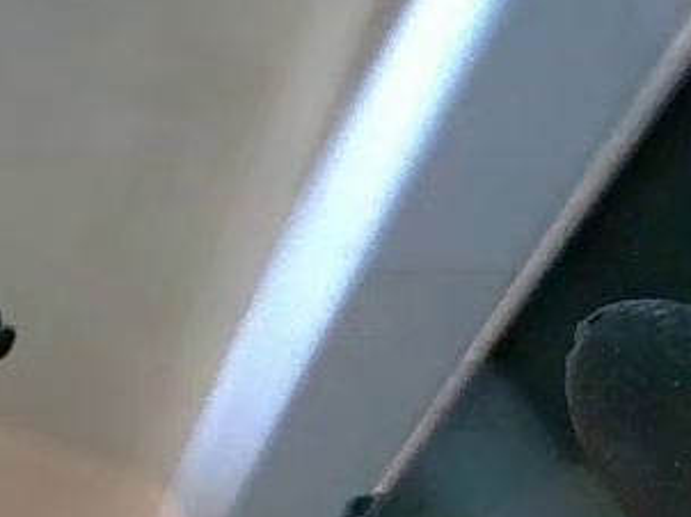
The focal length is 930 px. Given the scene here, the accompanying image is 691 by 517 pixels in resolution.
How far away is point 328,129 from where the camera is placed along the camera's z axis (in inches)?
20.53

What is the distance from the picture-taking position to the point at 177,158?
51.2cm

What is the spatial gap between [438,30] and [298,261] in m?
0.170

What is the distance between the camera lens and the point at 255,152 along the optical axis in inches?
20.92

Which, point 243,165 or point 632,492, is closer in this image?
point 632,492

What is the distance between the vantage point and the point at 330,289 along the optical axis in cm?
52.5

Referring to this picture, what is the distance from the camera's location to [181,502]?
2.417 feet

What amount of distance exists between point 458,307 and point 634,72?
16.8 centimetres

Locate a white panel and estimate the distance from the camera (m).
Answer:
(401, 227), 0.500 m

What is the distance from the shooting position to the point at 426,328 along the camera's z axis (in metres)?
0.571

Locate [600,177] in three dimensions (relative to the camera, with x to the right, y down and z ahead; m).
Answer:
(0.137, -0.045, 0.528)

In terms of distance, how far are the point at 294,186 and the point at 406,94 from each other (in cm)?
11.2

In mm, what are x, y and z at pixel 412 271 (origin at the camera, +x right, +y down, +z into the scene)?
(36, 7, 528)

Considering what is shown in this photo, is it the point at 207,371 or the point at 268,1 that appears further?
the point at 207,371

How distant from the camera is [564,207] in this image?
53.5 centimetres

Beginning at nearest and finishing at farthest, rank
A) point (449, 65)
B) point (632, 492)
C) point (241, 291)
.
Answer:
point (632, 492) → point (449, 65) → point (241, 291)

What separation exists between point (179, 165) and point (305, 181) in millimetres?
76

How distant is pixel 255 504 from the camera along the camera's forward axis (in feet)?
2.167
